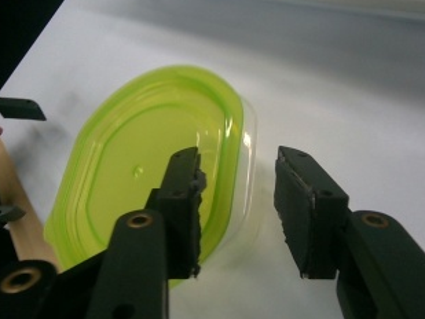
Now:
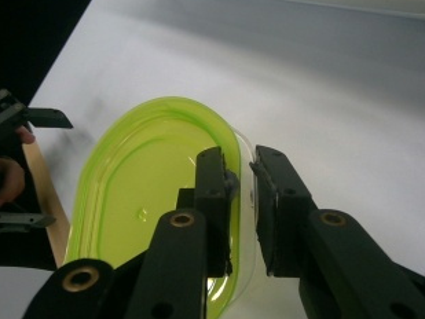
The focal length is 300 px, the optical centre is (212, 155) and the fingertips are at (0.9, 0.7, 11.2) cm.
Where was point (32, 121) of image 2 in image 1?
[1, 112]
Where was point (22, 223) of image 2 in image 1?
out of view
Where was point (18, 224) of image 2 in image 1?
out of view
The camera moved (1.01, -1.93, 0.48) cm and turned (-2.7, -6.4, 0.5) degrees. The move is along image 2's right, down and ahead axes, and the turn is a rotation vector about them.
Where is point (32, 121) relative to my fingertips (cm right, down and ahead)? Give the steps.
In image 1: (1, 112)
Lens distortion: small
Corrected for the turn = (1, 112) rotated by (2.7, 6.4, -0.5) degrees = (46, 102)
Shift in y = 102 - 121 = -19 px
Pixels from centre = 102 - 155 = -53 px
Depth = (focal length * move down - pixels from centre * move ahead) / shift = (300 * (-1.93) - (-53) * 0.48) / (-19) = (-579 - (-25.44)) / (-19) = -553.56 / (-19) = 29.1 cm
Right of the camera ≈ -17.6 cm
Down from the camera ≈ -3.3 cm
Offset = (right, down, depth) - fingertips = (-17.6, -3.3, 29.1) - (0.9, 0.7, 11.2) = (-18.5, -4.0, 17.9) cm
Would closing now pinch that exact spot? no
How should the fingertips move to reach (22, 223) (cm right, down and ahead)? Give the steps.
In image 1: out of view, so can't triangulate
Depth ≈ 24.1 cm
Right of the camera ≈ -15.4 cm
Down from the camera ≈ 5.6 cm
Offset = (right, down, depth) - fingertips = (-15.4, 5.6, 24.1) - (0.9, 0.7, 11.2) = (-16.3, 4.9, 12.9) cm
Would closing now pinch that exact spot? no
